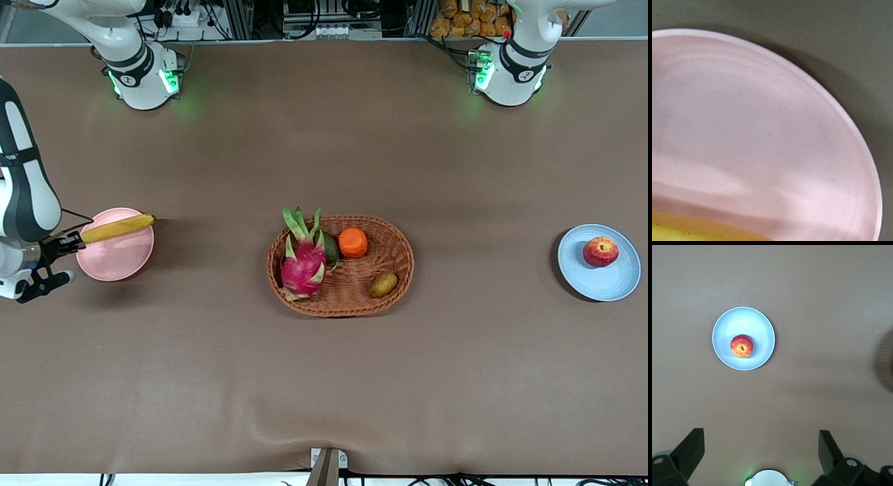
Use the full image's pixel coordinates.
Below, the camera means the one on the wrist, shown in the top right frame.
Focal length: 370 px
What's the z-distance of the pink plate at pixel (732,143) from the camera? Use meters.
0.218m
the depth at the spot at (708,207)? Use meters.
0.244m
how far away is the spot at (841,95) from the camera in this shot
Use meters.
0.197m
Depth to the spot at (797,207), please. Use meters.
0.223m
Find the depth of the spot at (723,182). Use meters.
0.232m
The spot at (652,149) or the spot at (737,240), which one's closer?
the spot at (737,240)
Depth of the spot at (878,166) from the viewer? Use meters.
0.207m
